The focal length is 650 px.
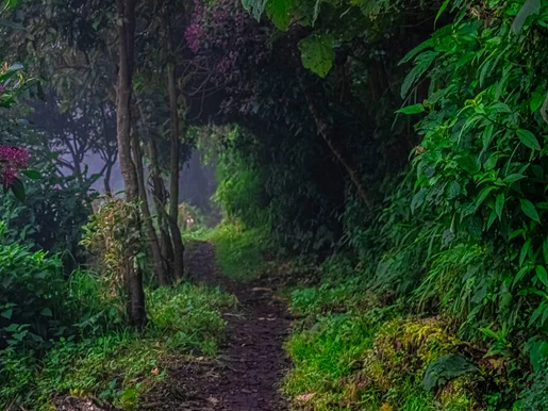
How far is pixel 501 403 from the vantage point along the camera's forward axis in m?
3.39

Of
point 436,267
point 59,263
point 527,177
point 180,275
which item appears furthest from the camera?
point 180,275

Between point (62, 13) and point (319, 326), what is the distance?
4.67 meters

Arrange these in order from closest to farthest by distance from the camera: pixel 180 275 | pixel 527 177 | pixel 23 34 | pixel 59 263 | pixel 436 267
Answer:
pixel 527 177, pixel 436 267, pixel 59 263, pixel 23 34, pixel 180 275

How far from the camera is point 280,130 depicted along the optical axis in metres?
10.4

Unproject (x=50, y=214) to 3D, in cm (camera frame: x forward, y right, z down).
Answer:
(896, -312, 13)

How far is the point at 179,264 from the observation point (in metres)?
9.27

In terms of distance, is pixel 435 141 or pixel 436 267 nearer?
pixel 435 141

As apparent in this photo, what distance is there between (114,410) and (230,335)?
2394mm

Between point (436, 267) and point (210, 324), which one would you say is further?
point (210, 324)

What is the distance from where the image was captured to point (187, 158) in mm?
14448

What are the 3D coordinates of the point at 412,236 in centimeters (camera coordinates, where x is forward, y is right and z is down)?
(612, 130, 30)

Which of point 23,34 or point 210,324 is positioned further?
point 23,34

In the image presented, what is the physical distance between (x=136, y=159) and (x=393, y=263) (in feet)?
12.4

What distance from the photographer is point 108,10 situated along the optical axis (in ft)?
25.4

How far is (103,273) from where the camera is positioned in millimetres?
6121

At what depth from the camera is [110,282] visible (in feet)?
19.6

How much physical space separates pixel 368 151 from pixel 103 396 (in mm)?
5312

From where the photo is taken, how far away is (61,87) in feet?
36.7

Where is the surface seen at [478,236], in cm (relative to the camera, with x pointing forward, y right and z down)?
(327, 102, 16)

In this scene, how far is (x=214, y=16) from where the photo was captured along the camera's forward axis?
8.85 m

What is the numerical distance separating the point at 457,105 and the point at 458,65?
0.27 m

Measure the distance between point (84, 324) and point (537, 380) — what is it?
3916 millimetres
